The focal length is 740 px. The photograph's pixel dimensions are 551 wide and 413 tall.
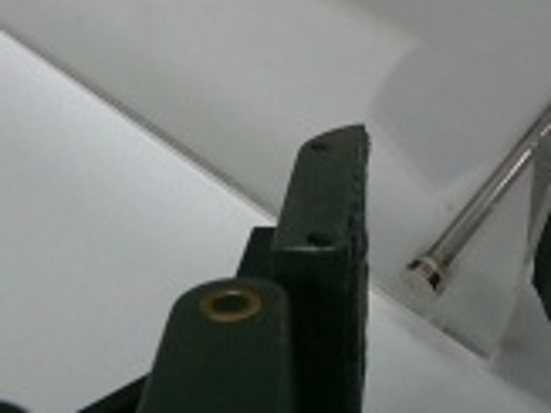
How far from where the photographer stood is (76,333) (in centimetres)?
14.5

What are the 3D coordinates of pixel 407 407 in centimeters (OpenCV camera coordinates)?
(2.3, 3.4, 12.5)

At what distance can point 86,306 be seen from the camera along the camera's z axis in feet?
0.484

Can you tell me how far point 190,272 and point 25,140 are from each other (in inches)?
2.05

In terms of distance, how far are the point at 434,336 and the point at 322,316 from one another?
4.7 cm

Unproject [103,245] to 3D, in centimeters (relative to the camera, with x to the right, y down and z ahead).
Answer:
(-3.3, 0.7, 15.3)

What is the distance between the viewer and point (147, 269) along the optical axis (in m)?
0.148

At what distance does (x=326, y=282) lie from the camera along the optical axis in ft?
0.246

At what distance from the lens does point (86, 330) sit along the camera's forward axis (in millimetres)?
145

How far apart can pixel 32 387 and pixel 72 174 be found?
0.143ft

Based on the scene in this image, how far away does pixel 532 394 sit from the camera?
0.121m

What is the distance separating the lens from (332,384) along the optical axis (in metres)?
0.079

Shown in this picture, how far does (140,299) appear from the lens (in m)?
0.145

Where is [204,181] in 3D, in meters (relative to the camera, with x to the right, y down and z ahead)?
(-0.014, -0.005, 0.154)

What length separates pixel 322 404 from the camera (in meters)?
0.080
